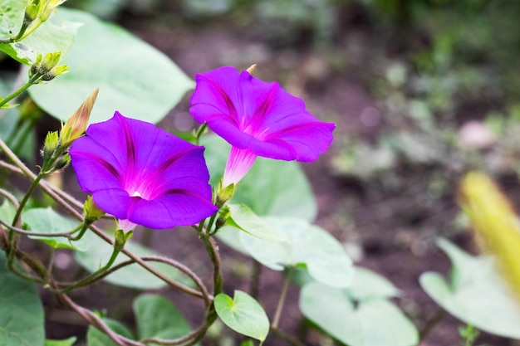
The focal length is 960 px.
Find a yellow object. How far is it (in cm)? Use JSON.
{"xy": [77, 121], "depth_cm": 32.4}
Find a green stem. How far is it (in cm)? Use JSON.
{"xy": [93, 275], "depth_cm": 35.3}
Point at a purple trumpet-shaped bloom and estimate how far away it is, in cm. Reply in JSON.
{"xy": [143, 173], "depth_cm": 33.1}
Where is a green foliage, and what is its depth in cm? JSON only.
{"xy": [112, 75], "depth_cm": 46.2}
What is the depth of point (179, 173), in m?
0.328
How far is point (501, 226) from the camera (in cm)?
30.6
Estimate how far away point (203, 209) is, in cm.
31.6
